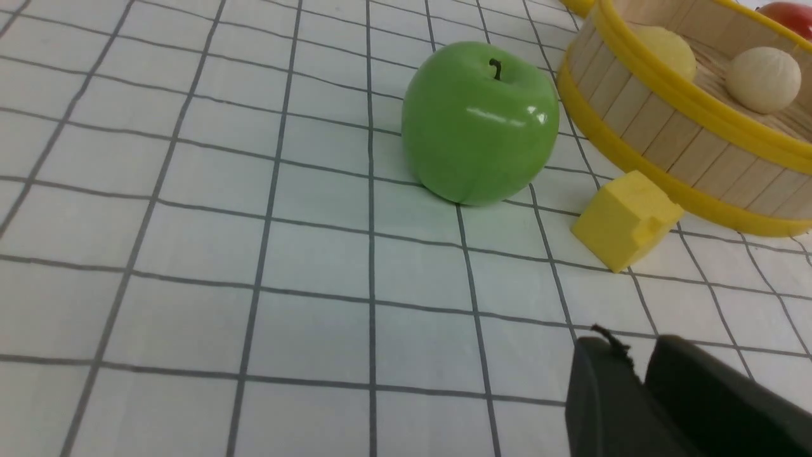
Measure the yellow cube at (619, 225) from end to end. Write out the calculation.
Real span: about 4.7 cm
Endpoints: (593, 253), (657, 186)
Apparent span = sqrt((657 - 593)^2 + (253 - 186)^2) = 93 px
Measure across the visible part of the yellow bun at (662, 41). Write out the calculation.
Real span: about 4.5 cm
Endpoints: (643, 26), (696, 70)
Apparent span = sqrt((696 - 643)^2 + (70 - 26)^2) = 69 px
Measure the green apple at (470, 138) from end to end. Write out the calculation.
Real span: about 7.8 cm
Endpoints: (442, 197), (511, 54)
Apparent span = sqrt((511 - 442)^2 + (197 - 54)^2) = 159 px
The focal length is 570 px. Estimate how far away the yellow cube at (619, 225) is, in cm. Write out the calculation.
Depth = focal length * real span / apparent span = 570 * 4.7 / 93 = 28.8 cm
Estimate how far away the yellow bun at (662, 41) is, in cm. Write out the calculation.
Depth = focal length * real span / apparent span = 570 * 4.5 / 69 = 37.2 cm
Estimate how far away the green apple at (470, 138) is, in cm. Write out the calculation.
Depth = focal length * real span / apparent span = 570 * 7.8 / 159 = 28.0 cm
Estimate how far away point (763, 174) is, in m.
0.335
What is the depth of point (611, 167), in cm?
37.3
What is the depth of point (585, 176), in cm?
35.8
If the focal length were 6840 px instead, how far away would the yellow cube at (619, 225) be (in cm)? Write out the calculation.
Depth = focal length * real span / apparent span = 6840 * 4.7 / 93 = 345.7 cm
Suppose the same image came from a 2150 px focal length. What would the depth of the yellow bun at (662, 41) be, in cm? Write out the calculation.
Depth = focal length * real span / apparent span = 2150 * 4.5 / 69 = 140.2 cm
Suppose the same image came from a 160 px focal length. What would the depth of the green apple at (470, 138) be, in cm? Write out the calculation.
Depth = focal length * real span / apparent span = 160 * 7.8 / 159 = 7.8 cm
